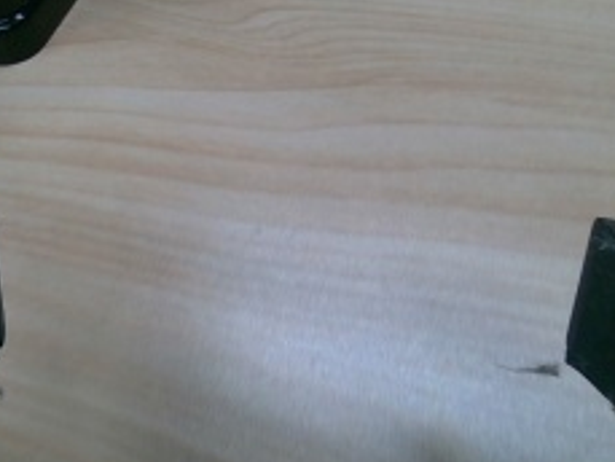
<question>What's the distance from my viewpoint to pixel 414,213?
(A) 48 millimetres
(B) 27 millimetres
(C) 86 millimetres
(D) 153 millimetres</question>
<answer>(D)</answer>
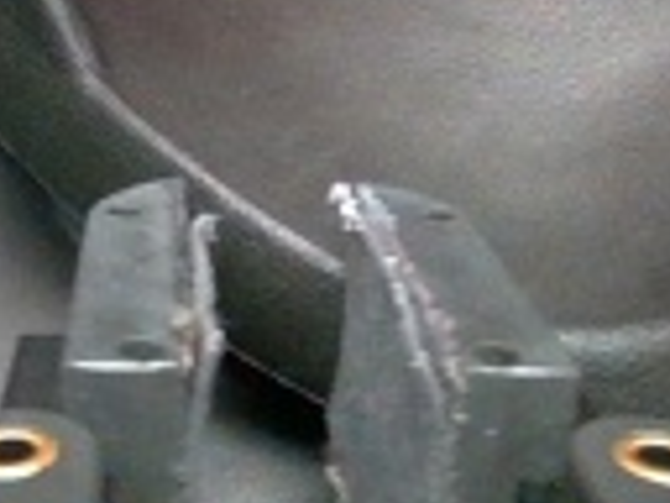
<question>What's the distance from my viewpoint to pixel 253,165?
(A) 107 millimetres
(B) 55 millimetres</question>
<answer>(A)</answer>
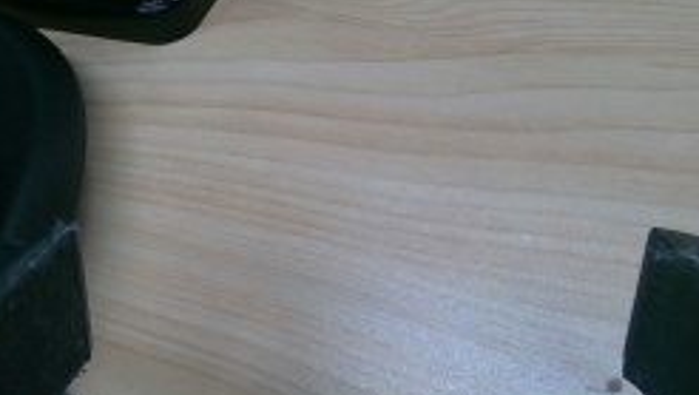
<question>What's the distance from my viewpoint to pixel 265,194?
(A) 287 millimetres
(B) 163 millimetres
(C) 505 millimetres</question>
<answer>(B)</answer>
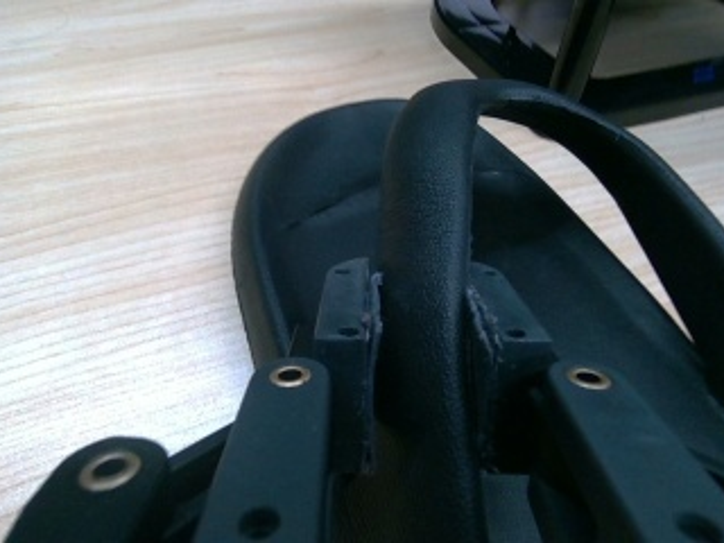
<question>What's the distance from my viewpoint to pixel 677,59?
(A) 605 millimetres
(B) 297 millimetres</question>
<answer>(B)</answer>
